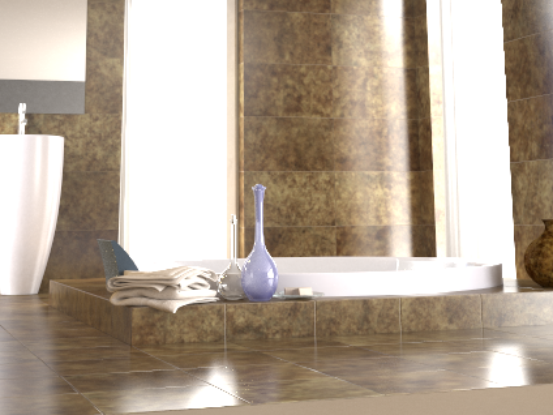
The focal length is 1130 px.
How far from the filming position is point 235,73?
7.59 metres

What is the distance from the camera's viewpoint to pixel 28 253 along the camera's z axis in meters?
6.65

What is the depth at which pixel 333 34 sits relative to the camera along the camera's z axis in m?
7.69

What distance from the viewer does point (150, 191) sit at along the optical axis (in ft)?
23.7

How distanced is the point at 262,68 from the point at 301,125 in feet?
1.53

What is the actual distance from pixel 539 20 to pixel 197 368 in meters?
3.78

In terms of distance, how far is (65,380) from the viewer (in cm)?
315

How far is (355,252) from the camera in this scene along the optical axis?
7.72 m

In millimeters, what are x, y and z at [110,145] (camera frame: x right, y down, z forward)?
(-1049, -394, 7186)

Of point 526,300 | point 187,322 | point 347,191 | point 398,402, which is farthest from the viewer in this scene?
point 347,191

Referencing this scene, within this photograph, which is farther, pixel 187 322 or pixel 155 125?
pixel 155 125

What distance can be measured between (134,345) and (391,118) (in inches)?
165

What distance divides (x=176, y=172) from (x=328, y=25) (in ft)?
4.81

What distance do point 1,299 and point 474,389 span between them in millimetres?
3984

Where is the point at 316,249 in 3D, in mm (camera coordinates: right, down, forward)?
(261, 261, 7628)

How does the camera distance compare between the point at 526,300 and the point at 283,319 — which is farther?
the point at 526,300

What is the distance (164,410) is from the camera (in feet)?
8.69

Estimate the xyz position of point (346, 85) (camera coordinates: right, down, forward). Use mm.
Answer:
(477, -829, 7714)

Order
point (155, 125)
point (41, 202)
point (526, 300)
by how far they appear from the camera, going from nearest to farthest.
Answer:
point (526, 300)
point (41, 202)
point (155, 125)

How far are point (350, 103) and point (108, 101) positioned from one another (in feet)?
5.44

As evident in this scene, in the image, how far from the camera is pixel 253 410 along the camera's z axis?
2.64m

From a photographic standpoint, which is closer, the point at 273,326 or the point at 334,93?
the point at 273,326

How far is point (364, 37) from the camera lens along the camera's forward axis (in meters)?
7.76
